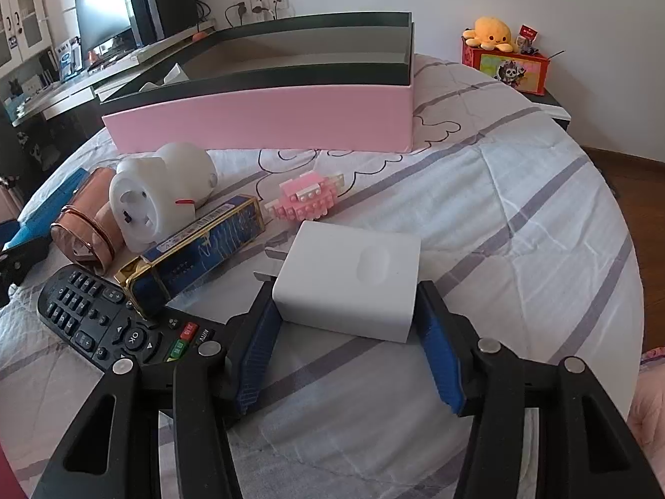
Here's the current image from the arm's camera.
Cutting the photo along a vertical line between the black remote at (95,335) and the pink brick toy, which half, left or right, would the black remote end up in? left
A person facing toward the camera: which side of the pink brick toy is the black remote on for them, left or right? right
